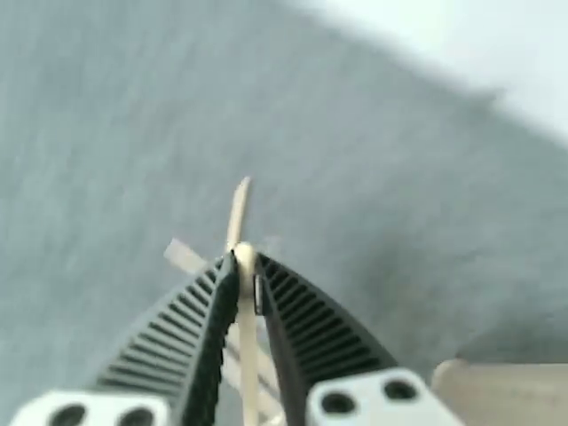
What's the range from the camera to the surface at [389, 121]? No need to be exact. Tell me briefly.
The surface at [389, 121] is at a depth of 33 centimetres.

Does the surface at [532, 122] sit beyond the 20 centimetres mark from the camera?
Yes

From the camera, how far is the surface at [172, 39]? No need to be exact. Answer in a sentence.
From the look of it, the surface at [172, 39] is 31 centimetres from the camera.

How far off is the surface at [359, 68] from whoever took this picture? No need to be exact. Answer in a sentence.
From the look of it, the surface at [359, 68] is 33 centimetres from the camera.

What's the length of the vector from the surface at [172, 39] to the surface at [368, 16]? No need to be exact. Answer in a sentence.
The straight-line distance between the surface at [172, 39] and the surface at [368, 16] is 16 centimetres.

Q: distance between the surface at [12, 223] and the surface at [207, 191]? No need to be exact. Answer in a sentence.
The estimated distance from the surface at [207, 191] to the surface at [12, 223] is 14 centimetres.

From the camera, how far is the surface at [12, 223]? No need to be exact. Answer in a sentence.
Measured from the camera, the surface at [12, 223] is 29 centimetres away.

